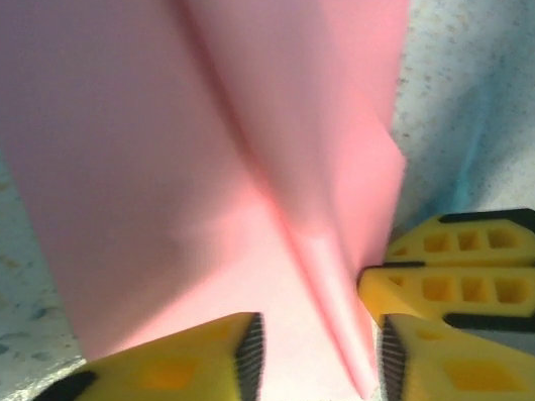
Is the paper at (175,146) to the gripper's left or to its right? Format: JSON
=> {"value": "left"}
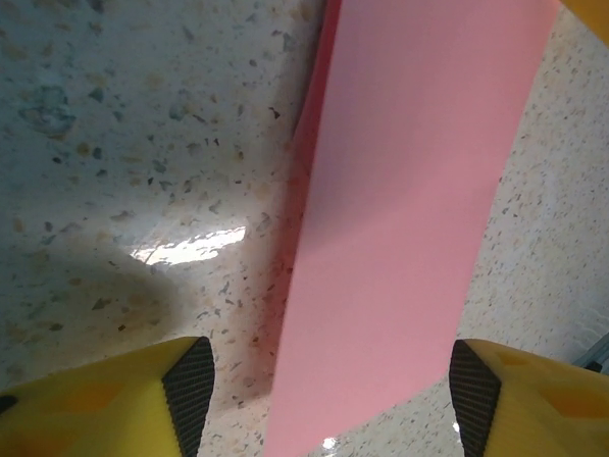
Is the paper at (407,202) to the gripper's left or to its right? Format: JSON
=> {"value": "right"}
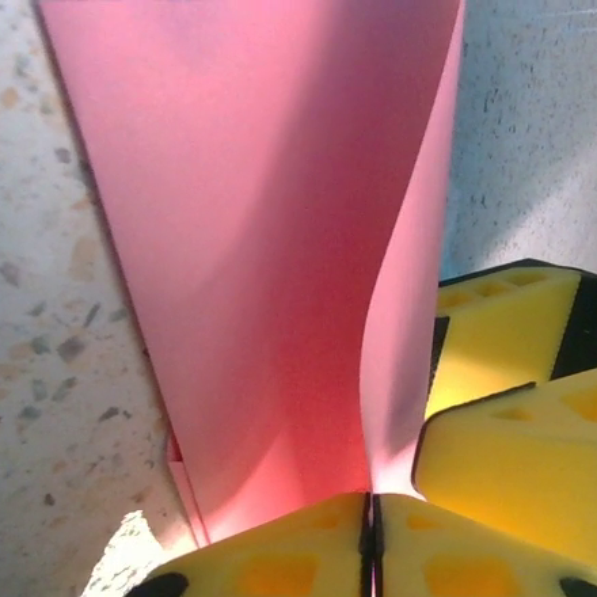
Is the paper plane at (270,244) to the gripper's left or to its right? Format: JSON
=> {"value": "left"}
